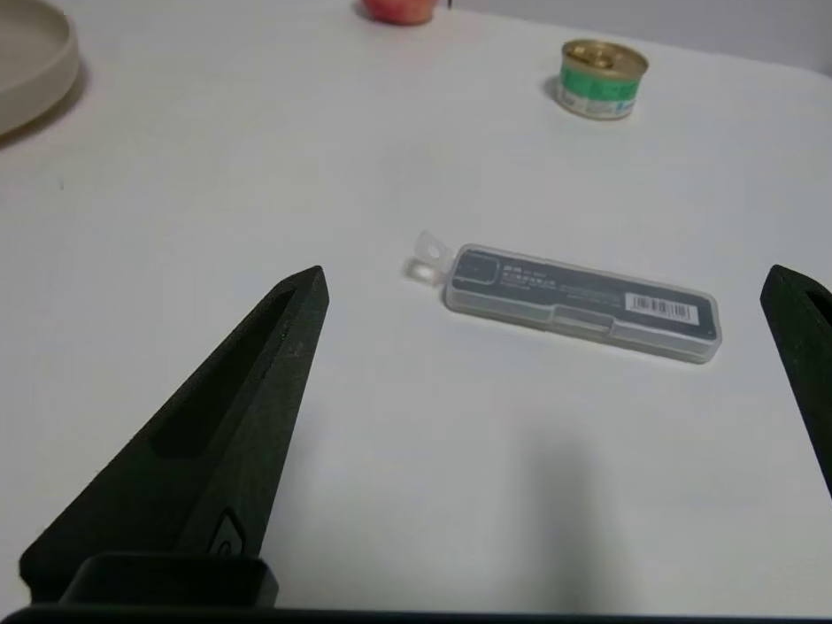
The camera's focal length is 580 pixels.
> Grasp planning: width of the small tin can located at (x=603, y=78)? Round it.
Roughly 6 cm.
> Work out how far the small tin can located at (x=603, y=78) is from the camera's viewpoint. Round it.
I'd say 42 cm.
